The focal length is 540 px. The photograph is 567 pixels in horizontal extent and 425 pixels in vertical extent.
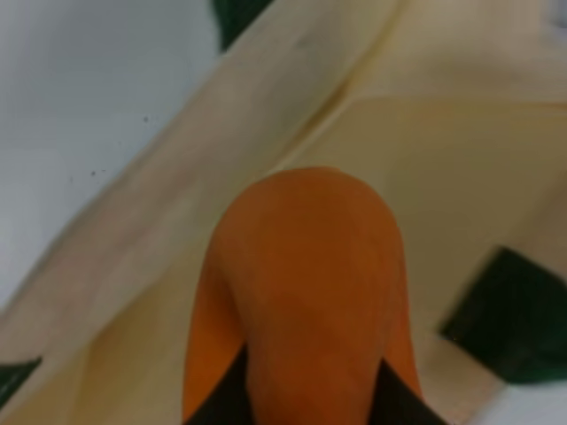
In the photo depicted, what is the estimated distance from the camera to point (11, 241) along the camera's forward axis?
0.295 metres
